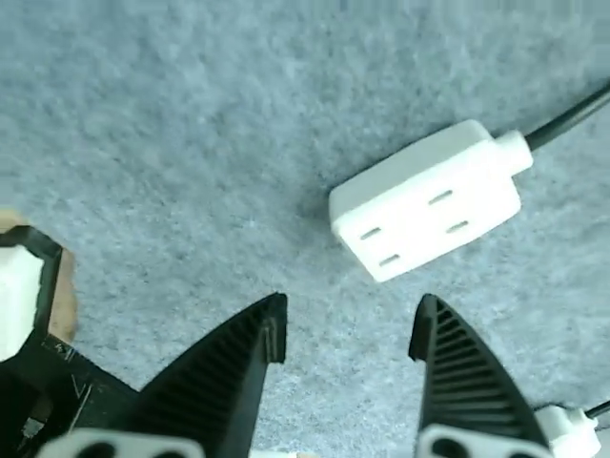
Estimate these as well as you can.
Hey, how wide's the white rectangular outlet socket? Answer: 0.035 meters
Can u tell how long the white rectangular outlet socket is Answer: 0.059 meters
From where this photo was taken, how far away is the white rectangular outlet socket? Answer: 0.124 meters
